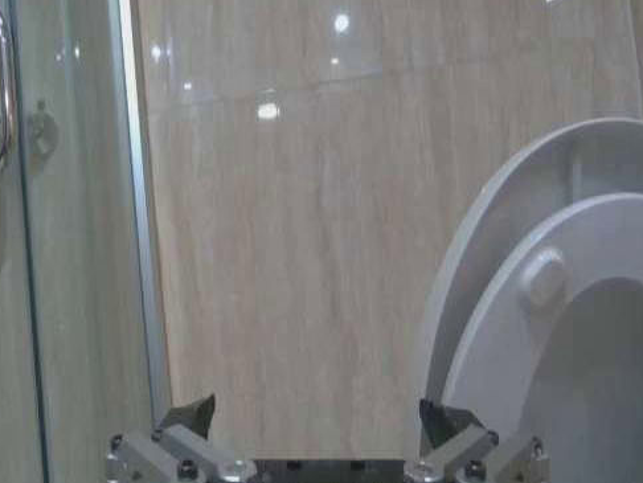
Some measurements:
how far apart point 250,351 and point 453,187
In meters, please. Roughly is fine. 0.49
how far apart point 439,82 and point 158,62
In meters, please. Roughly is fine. 0.59
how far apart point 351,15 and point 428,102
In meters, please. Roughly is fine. 0.21
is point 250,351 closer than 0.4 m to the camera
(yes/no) No
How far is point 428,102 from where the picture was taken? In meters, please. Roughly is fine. 0.92
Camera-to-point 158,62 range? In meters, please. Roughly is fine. 0.90
